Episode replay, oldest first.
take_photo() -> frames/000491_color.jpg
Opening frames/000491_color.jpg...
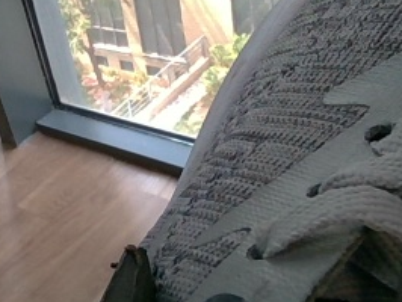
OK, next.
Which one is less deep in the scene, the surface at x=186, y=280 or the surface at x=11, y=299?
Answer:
surface at x=186, y=280
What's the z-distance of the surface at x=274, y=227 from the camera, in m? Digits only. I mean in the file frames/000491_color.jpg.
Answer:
0.082
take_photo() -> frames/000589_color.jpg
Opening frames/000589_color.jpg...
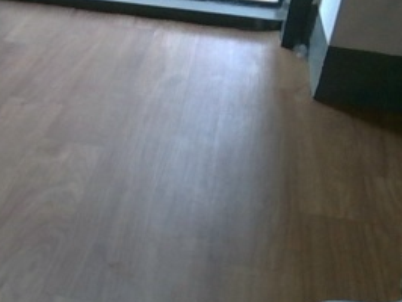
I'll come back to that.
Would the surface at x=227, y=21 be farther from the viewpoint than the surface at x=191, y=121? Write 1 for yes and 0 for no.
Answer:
1
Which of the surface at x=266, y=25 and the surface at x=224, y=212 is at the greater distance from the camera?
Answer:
surface at x=266, y=25
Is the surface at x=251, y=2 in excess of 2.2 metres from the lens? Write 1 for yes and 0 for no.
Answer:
0
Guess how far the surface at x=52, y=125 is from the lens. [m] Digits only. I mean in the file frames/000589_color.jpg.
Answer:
1.046
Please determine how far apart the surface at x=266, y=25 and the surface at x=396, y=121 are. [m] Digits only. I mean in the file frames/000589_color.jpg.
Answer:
0.484
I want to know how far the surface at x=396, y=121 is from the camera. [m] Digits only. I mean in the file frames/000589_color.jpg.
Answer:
1.163
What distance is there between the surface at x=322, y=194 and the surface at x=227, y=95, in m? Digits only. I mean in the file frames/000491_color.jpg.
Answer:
0.047
